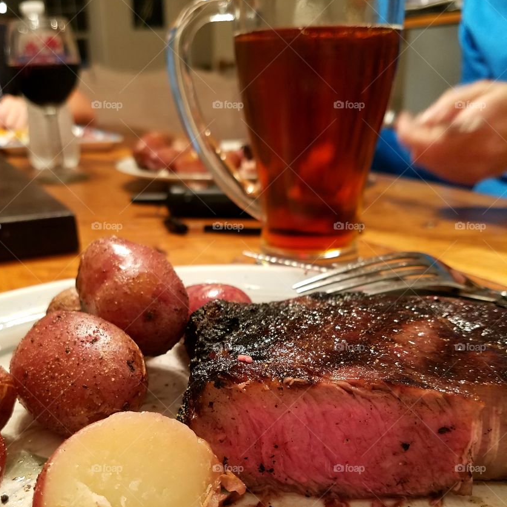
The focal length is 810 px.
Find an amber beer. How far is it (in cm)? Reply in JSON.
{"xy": [314, 126], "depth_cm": 38.0}
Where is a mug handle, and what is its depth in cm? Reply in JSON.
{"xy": [190, 99], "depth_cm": 42.4}
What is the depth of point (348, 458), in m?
0.28
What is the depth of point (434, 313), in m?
0.30
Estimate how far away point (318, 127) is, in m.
0.38
